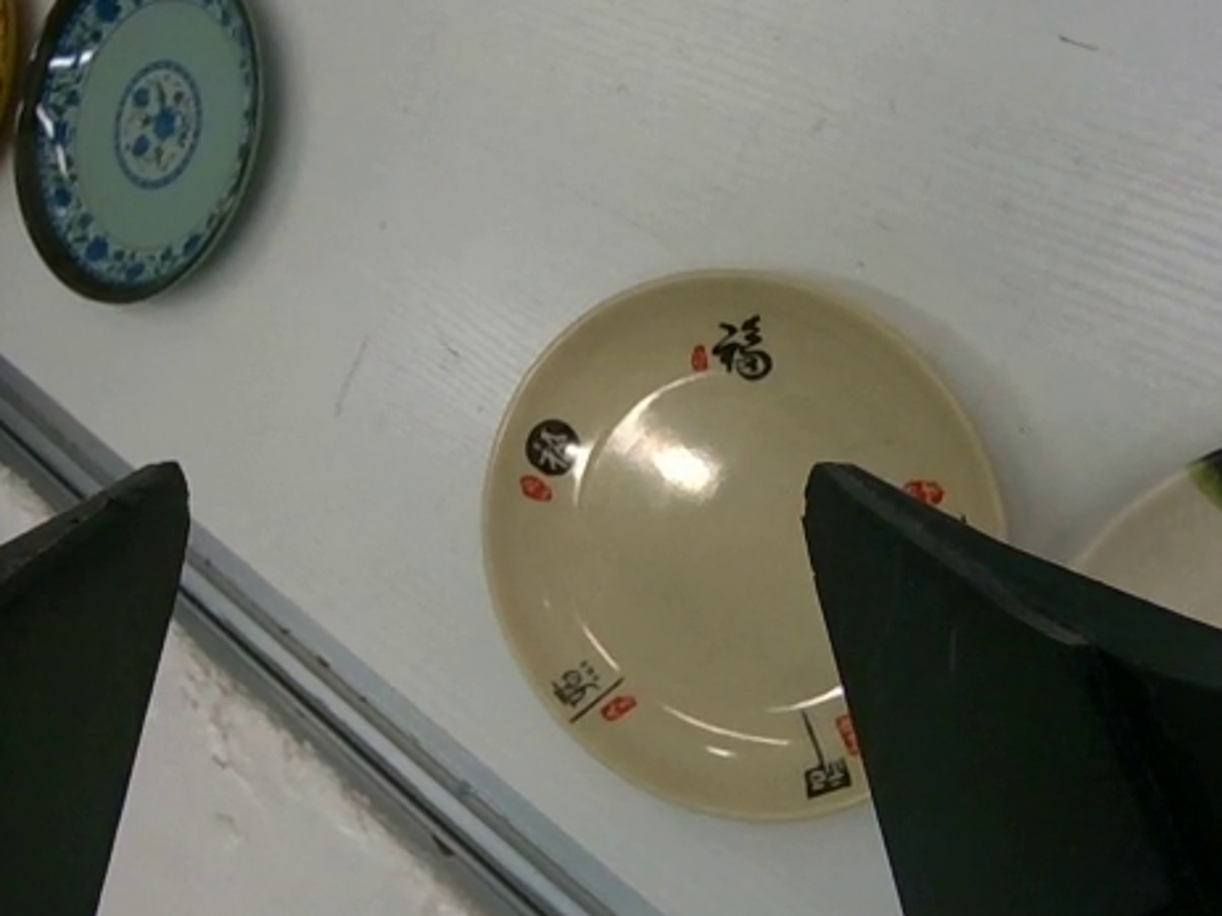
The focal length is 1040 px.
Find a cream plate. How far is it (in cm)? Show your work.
Position in the image: (669, 426)
Opposite edges: (605, 764), (841, 298)
Span in the image = √((841 - 605)² + (764 - 298)²) = 522 px
True span ≈ 14.9 cm
Depth = focal length · true span / span in the image = 1040 · 14.9 / 522 = 29.7 cm
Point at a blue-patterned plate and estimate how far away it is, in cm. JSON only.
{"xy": [141, 85], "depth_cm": 43.6}
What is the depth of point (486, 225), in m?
0.348
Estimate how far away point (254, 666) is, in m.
0.390
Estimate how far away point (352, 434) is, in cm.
37.3
